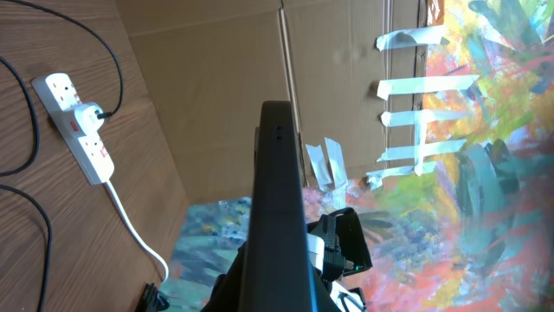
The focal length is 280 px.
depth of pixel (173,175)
Approximately 37.0 in.

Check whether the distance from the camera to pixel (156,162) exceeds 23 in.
Yes.

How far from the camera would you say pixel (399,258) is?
Approximately 49.5 in.

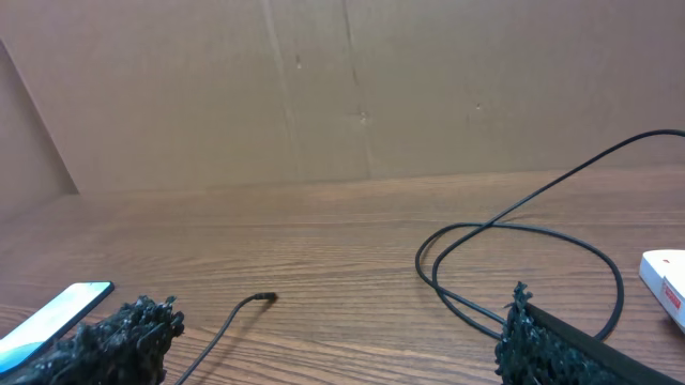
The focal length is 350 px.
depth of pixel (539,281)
Approximately 13.5 in.

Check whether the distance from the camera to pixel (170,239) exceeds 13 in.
Yes.

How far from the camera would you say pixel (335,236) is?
Approximately 19.5 in.

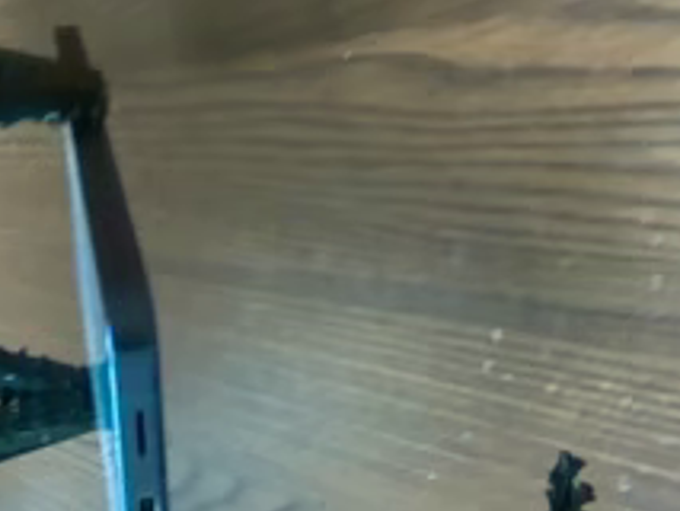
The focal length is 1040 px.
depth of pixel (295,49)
Approximately 12.3 in.

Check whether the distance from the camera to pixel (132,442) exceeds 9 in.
No.

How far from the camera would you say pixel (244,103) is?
Approximately 13.3 in.

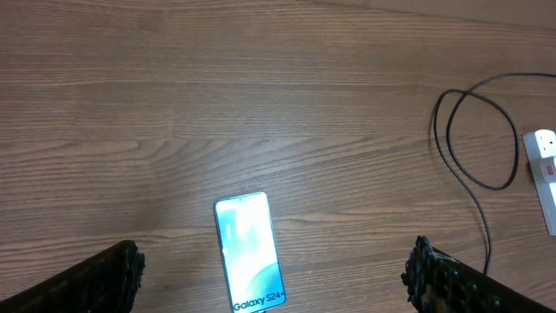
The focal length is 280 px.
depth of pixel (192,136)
Approximately 16.2 in.

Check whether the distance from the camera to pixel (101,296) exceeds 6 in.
No.

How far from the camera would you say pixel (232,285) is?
Approximately 14.9 in.

